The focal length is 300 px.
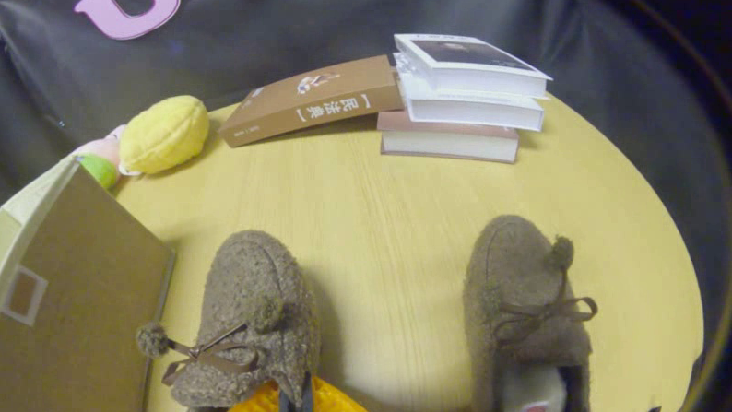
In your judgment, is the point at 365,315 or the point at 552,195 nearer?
the point at 365,315

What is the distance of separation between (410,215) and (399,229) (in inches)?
0.91

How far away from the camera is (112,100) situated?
61.4cm

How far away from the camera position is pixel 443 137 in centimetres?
34.0

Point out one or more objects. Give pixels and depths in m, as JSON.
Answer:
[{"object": "storage box", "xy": [57, 326], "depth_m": 0.109}, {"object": "yellow plush toy", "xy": [162, 134], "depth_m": 0.366}, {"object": "table", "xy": [385, 226], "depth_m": 0.290}, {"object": "brown book", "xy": [312, 99], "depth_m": 0.386}]

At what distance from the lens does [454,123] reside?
343 mm

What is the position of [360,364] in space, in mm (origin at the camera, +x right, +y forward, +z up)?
(1, 199, -135)

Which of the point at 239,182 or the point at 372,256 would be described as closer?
the point at 372,256

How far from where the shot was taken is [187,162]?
1.401ft

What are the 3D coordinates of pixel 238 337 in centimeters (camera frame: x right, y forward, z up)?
(-5.7, 11.5, -6.7)

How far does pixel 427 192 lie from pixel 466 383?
0.695 ft

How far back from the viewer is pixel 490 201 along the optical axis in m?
0.301

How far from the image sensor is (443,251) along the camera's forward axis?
0.265m

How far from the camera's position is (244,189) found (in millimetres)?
356

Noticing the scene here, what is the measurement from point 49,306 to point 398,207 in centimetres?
32.1

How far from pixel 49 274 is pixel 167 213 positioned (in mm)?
240

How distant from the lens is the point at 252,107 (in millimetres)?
447

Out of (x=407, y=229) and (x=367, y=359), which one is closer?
(x=367, y=359)
